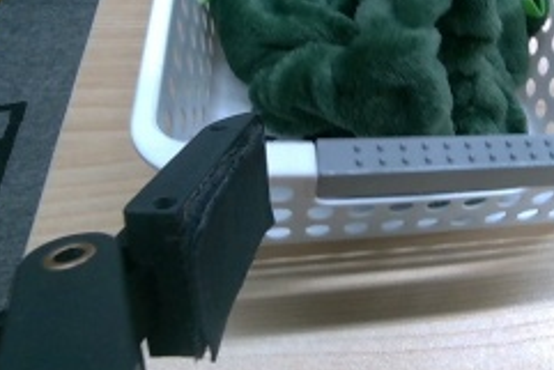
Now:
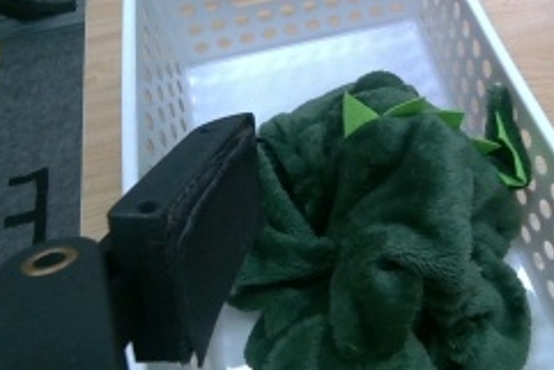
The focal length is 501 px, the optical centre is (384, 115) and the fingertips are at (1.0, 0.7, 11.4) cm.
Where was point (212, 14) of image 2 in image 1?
out of view
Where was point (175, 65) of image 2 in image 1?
out of view
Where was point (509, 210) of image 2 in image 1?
[520, 46]
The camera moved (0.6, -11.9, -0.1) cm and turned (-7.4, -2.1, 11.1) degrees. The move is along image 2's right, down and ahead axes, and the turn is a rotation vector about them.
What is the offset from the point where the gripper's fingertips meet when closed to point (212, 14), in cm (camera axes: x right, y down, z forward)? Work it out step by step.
Same point in image 1: out of view, so can't triangulate
Estimated depth ~ 29.4 cm
Right of the camera = (x - centre x) * depth / focal length = (212 - 384) * 29.4 / 501 = -10.1 cm
Down from the camera = (y - centre y) * depth / focal length = (14 - 115) * 29.4 / 501 = -5.9 cm
Offset = (right, down, depth) - fingertips = (-10.1, -5.9, 29.4) - (1.0, 0.7, 11.4) = (-11.1, -6.6, 18.0) cm
Between the fingers? no
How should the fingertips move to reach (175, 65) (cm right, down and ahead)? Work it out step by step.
Same point in image 1: out of view, so can't triangulate
Estimated depth ~ 29.8 cm
Right of the camera = (x - centre x) * depth / focal length = (175 - 384) * 29.8 / 501 = -12.4 cm
Down from the camera = (y - centre y) * depth / focal length = (65 - 115) * 29.8 / 501 = -3.0 cm
Offset = (right, down, depth) - fingertips = (-12.4, -3.0, 29.8) - (1.0, 0.7, 11.4) = (-13.4, -3.7, 18.4) cm
Between the fingers? no
